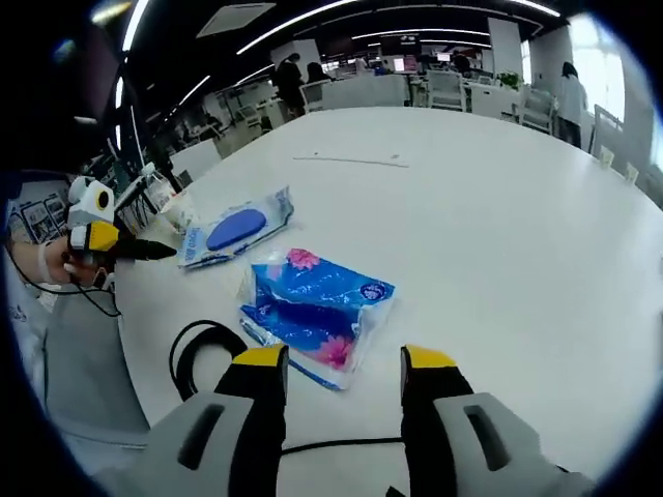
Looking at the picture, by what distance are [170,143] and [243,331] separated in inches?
234.64

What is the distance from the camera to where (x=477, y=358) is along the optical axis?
0.461 ft

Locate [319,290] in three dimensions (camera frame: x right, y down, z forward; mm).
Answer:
(-22, 37, 208)

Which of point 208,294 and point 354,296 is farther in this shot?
point 208,294

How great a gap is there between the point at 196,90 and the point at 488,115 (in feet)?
19.936

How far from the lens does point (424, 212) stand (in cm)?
27.4

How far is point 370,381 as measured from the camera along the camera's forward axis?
0.151 m

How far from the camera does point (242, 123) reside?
4.018m

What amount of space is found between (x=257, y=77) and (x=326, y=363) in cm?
634.2

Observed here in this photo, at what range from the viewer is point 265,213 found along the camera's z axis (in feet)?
1.093

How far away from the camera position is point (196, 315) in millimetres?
229

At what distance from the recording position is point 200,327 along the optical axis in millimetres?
215

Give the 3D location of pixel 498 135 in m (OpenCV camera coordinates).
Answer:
(0.460, -0.344, 0.451)

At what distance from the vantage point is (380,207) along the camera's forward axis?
0.979ft

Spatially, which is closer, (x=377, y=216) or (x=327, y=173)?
(x=377, y=216)

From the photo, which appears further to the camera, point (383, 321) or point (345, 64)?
point (345, 64)

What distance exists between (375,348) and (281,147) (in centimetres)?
65.2

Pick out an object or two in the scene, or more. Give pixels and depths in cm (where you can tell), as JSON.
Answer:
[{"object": "tissue pack", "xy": [316, 311], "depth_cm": 17.4}, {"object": "cable", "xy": [207, 357]}, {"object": "pouch", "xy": [236, 228], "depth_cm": 32.0}]
